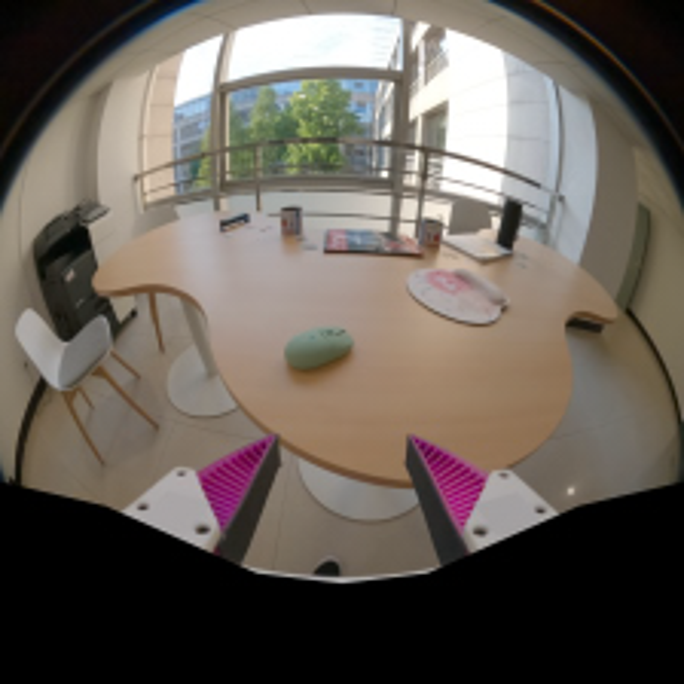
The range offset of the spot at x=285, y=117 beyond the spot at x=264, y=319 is 103 centimeters.
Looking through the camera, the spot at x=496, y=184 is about 170 centimeters away.
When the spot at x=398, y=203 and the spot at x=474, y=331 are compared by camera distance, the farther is the spot at x=398, y=203.
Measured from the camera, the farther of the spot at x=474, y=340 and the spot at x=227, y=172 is the spot at x=227, y=172.
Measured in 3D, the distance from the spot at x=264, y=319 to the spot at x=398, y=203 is 191 centimeters.
